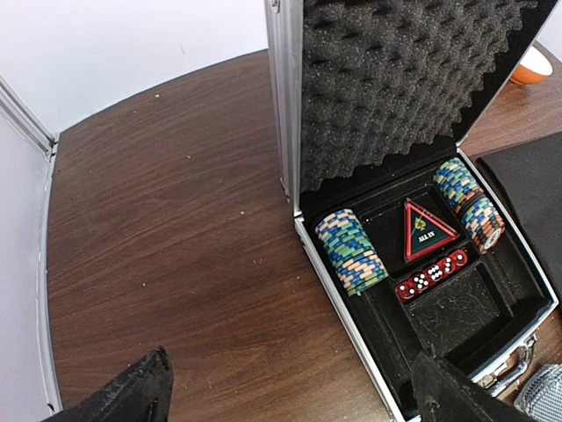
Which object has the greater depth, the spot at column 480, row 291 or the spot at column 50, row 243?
The spot at column 50, row 243
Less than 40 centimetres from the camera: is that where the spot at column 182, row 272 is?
Yes
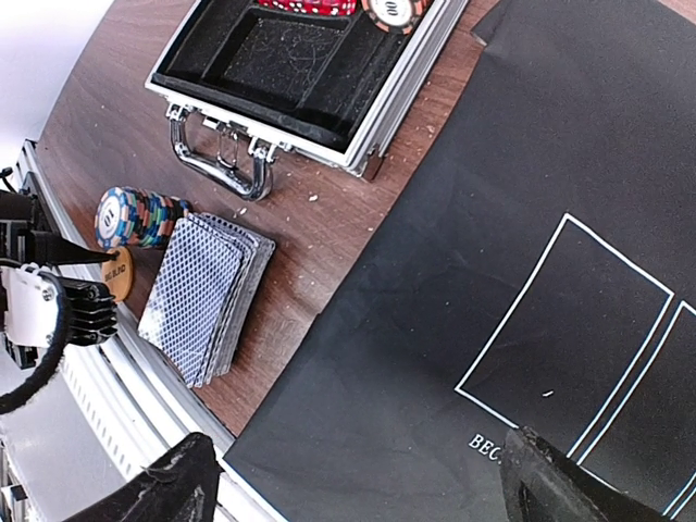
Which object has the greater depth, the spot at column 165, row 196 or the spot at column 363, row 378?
The spot at column 165, row 196
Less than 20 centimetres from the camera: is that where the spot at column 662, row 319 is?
Yes
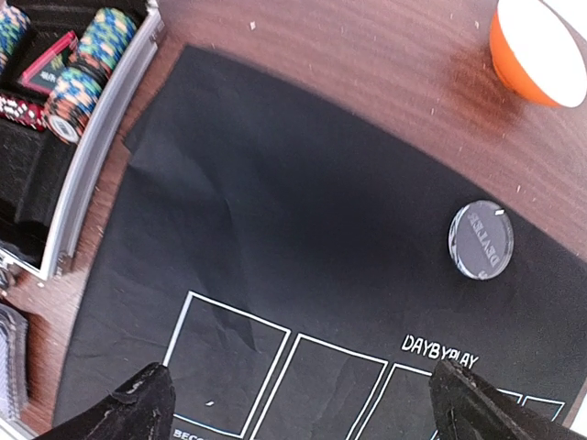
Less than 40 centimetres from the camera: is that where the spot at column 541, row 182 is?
Yes
